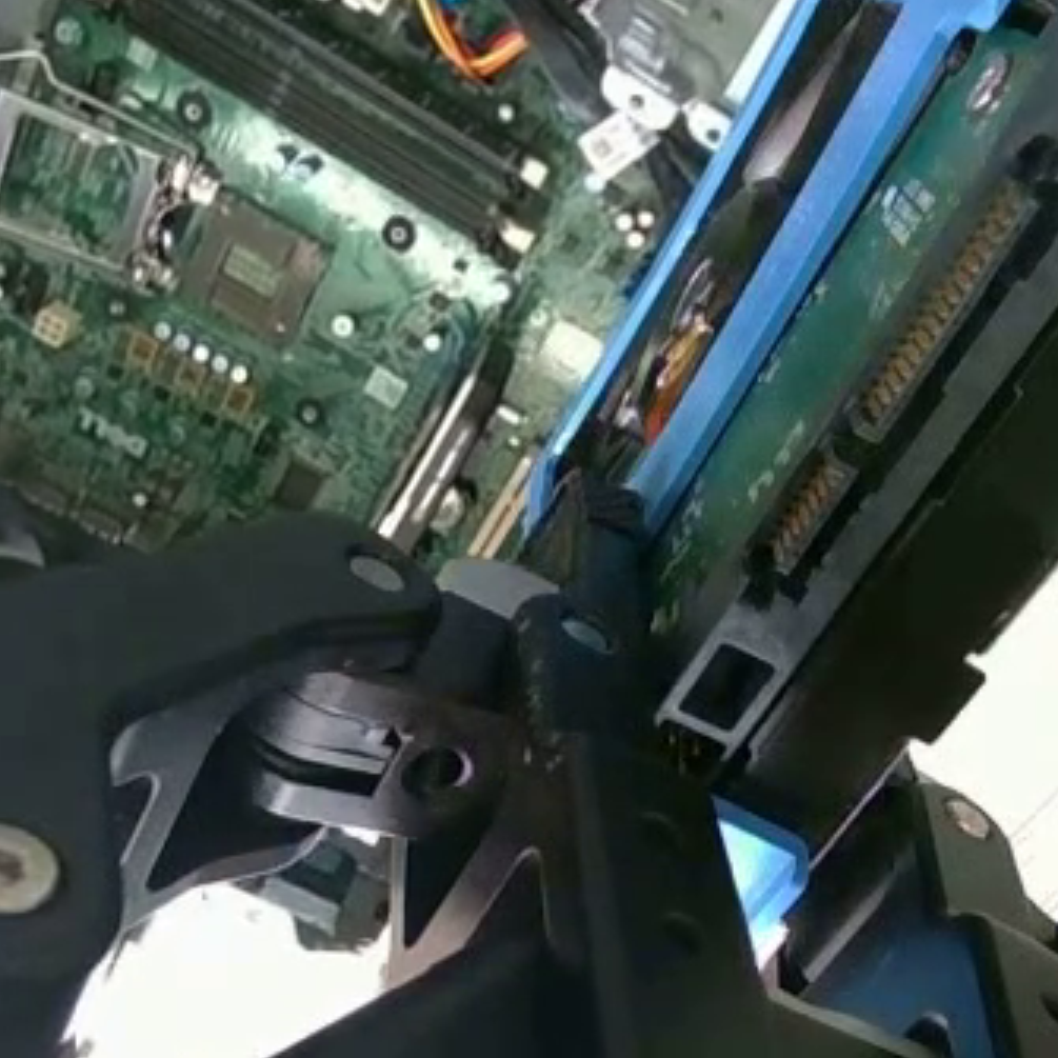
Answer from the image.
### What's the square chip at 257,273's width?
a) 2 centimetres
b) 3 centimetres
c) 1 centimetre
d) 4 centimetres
d

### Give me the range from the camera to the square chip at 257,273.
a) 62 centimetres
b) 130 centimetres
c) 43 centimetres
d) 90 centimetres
c

